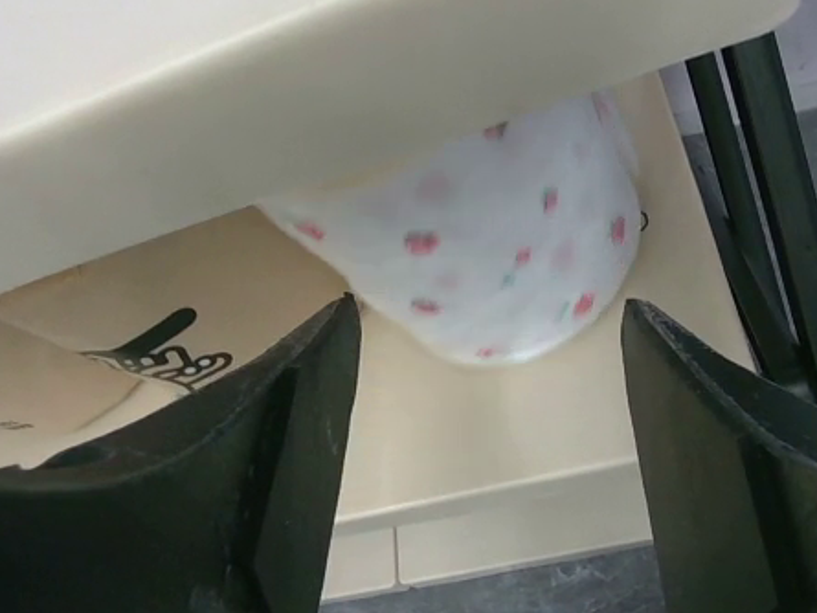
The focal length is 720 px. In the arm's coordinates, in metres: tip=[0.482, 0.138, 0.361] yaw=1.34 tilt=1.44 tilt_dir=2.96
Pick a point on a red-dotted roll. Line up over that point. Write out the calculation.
Red-dotted roll: at (503, 235)
Going straight down, the gripper lands at: (490, 318)
Gap right in the picture: about -0.010 m
Gap up in the picture: about 0.044 m
Picture right, in the arm's axes = (cos(yaw), sin(yaw)) = (cos(1.34), sin(1.34)) = (0.229, 0.973)
Picture up, in the arm's axes = (-sin(yaw), cos(yaw)) = (-0.973, 0.229)
Move = gap right * picture right + gap up * picture up = -0.010 * (0.229, 0.973) + 0.044 * (-0.973, 0.229) = (-0.045, 0.000) m
New position = tip + move = (0.482, 0.138) + (-0.045, 0.000) = (0.437, 0.138) m
Length of the move = sqrt((-0.045)^2 + 0.000^2) = 0.045 m
Lined up before moving (within 0.02 m)? 0.045 >= 0.02, so no
